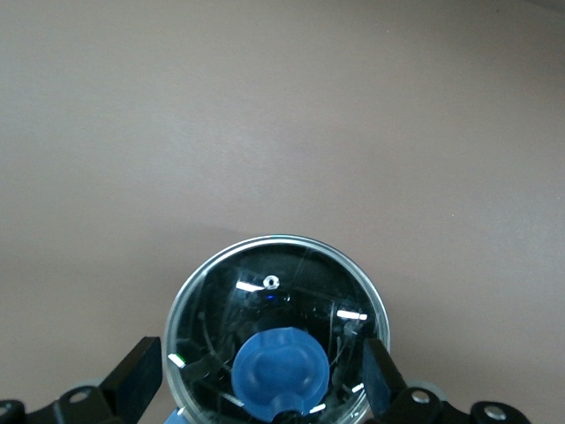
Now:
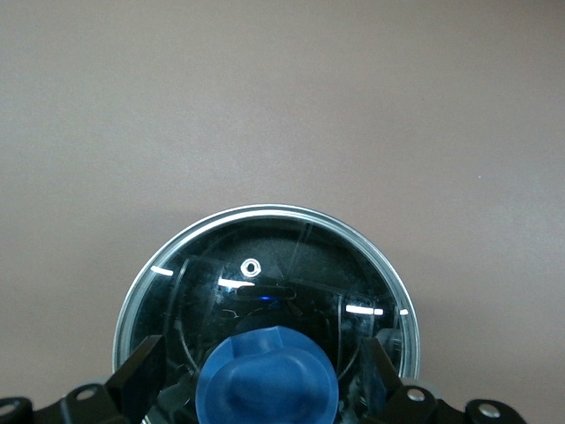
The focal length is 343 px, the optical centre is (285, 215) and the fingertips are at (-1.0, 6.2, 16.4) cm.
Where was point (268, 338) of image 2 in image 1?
[284, 335]
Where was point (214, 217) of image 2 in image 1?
[243, 243]
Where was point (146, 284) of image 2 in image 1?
[193, 287]
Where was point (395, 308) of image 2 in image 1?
[375, 316]
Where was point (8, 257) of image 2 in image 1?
[69, 252]
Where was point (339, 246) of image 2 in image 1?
[336, 268]
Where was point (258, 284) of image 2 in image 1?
[274, 293]
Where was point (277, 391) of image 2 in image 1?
[286, 372]
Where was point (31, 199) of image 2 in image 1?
[89, 207]
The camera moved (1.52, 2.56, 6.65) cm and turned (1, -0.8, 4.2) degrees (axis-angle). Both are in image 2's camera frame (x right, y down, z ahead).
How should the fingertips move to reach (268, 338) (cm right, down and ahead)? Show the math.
Match in image 1: (284, 335)
Lens distortion: small
Corrected for the turn = (284, 335) rotated by (-1, 0.8, -4.2) degrees = (298, 341)
Shift in x = 298 - 268 = 30 px
Pixels from centre = 298 - 285 = 13 px
Depth = (focal length × move right - pixels from centre × move ahead) / shift = (343 × 1.52 - 13 × 6.65) / 30 = (521.36 - 86.45) / 30 = 434.91 / 30 = 14.5 cm
Right of the camera = (x - centre x) × depth / focal length = (268 - 285) × 14.5 / 343 = -0.7 cm
Down from the camera = (y - centre y) × depth / focal length = (338 - 215) × 14.5 / 343 = 5.2 cm
Offset = (right, down, depth) - fingertips = (-0.7, 5.2, 14.5) - (-1.0, 6.2, 16.4) = (0.3, -1.0, -1.9) cm
Between the fingers? maybe
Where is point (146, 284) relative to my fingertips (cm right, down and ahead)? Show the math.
Match in image 1: (193, 287)
Lens distortion: small
Corrected for the turn = (193, 287) rotated by (-1, 0.8, -4.2) degrees = (203, 299)
Shift in x = 203 - 146 = 57 px
Pixels from centre = 203 - 285 = -82 px
Depth = (focal length × move right - pixels from centre × move ahead) / shift = (343 × 1.52 - (-82) × 6.65) / 57 = (521.36 - (-545.3)) / 57 = 1066.66 / 57 = 18.7 cm
Right of the camera = (x - centre x) × depth / focal length = (146 - 285) × 18.7 / 343 = -7.6 cm
Down from the camera = (y - centre y) × depth / focal length = (284 - 215) × 18.7 / 343 = 3.8 cm
Offset = (right, down, depth) - fingertips = (-7.6, 3.8, 18.7) - (-1.0, 6.2, 16.4) = (-6.6, -2.4, 2.3) cm
Between the fingers? no
